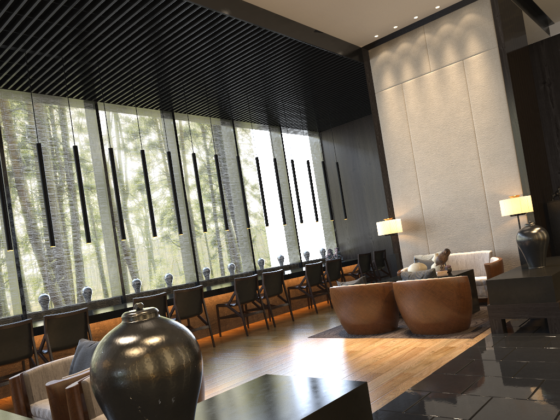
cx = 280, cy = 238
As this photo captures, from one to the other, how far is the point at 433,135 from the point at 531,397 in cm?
506

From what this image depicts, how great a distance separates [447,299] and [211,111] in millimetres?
6093

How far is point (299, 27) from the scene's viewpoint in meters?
6.69

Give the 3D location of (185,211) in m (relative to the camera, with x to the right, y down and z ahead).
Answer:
(-1.74, -0.49, 8.87)

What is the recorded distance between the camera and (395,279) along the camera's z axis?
6265 mm

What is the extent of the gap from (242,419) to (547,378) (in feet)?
7.86

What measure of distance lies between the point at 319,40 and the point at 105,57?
9.78ft

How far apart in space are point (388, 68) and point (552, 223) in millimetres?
3347

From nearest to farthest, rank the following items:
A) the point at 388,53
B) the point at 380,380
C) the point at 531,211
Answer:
the point at 380,380 < the point at 531,211 < the point at 388,53

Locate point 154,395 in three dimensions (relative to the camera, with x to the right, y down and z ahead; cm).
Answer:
(-32, 40, 124)

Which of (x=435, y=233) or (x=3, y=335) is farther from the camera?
(x=435, y=233)

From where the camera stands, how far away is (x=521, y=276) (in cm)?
455

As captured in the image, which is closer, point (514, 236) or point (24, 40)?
point (24, 40)

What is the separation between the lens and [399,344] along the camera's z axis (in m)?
4.85

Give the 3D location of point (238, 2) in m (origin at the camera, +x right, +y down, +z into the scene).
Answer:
(-0.50, -2.84, 5.82)

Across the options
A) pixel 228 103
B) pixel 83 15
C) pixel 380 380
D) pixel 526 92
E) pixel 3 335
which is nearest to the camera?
pixel 380 380

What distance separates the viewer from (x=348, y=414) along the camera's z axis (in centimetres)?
185

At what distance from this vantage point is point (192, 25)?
19.0ft

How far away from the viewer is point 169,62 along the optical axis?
6.80 metres

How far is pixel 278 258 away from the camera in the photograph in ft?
34.8

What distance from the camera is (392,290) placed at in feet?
18.0

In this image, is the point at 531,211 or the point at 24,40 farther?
the point at 531,211

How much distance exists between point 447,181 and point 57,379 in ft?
19.0
